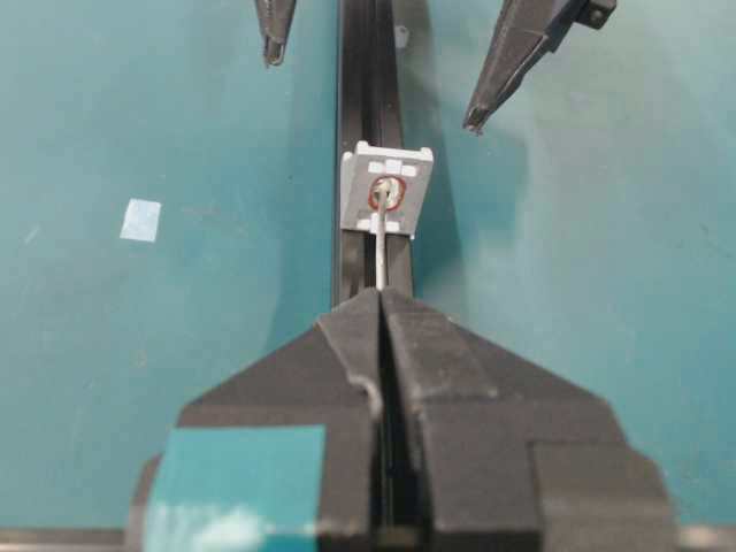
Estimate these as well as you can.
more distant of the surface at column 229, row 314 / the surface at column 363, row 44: The surface at column 363, row 44
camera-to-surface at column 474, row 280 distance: 25 centimetres
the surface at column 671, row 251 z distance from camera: 27 centimetres
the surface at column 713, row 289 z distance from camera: 27 centimetres
